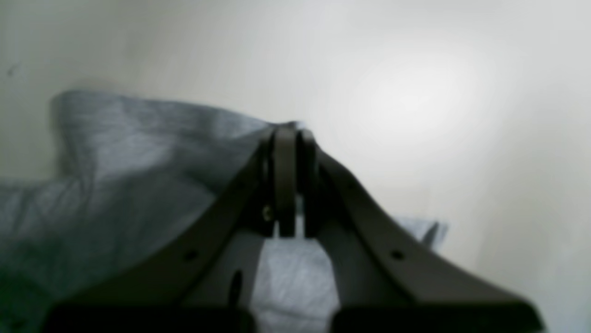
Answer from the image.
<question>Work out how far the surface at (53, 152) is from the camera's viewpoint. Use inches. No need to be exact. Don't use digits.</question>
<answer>Six inches.</answer>
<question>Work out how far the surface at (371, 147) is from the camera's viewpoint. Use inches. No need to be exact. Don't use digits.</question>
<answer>Eight inches.</answer>
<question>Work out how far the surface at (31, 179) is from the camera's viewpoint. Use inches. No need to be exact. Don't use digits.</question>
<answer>Six inches.</answer>
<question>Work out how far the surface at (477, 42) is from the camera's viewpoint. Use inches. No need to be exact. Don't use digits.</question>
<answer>Eight inches.</answer>
